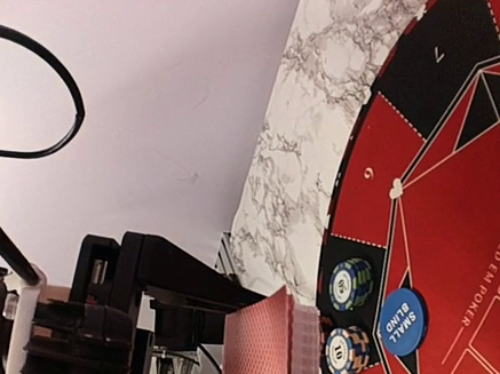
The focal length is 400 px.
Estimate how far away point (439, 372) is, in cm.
22.7
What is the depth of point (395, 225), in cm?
29.3
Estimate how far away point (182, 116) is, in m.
0.637
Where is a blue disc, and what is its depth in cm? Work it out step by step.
Location: (405, 319)
Opposite edges: (403, 288), (403, 356)
Size in the image = 356 - 288 = 68 px
True size ≈ 4.8 cm
Depth = focal length · true size / size in the image = 400 · 4.8 / 68 = 28.2 cm
